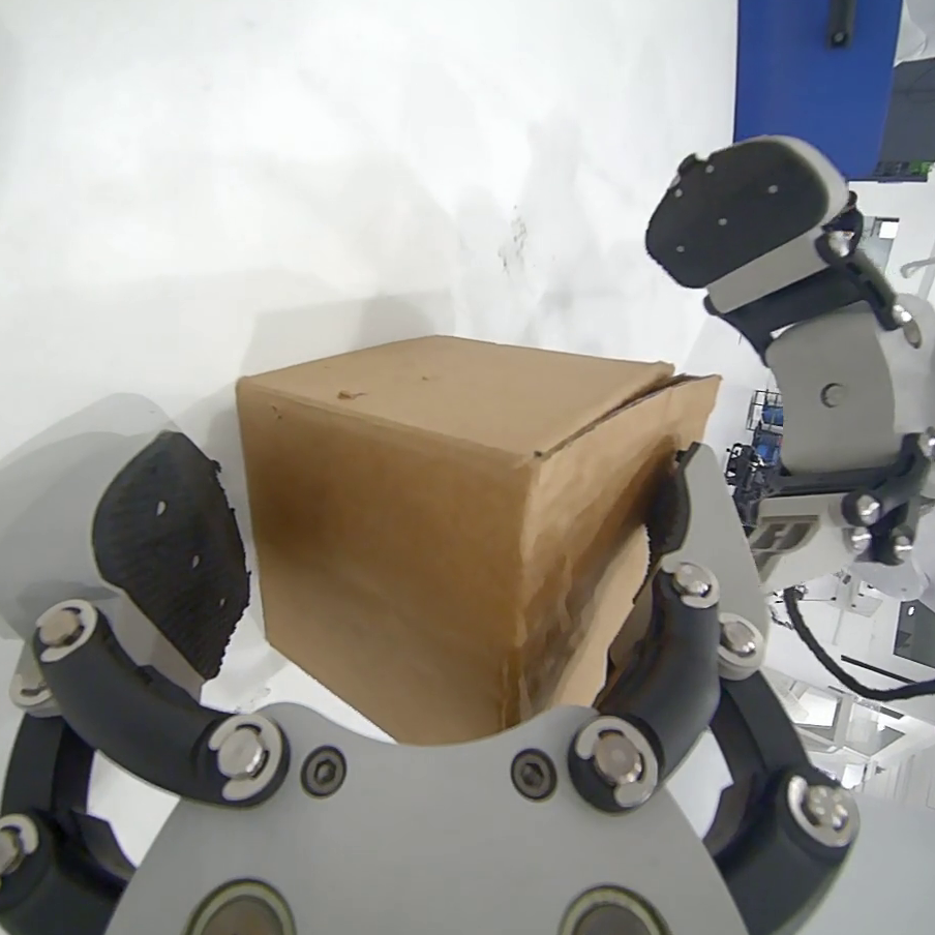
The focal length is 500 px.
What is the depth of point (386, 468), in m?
0.094
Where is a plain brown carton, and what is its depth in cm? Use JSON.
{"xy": [450, 501], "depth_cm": 8.7}
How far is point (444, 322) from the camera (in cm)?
17.7
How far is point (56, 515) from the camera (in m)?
0.094
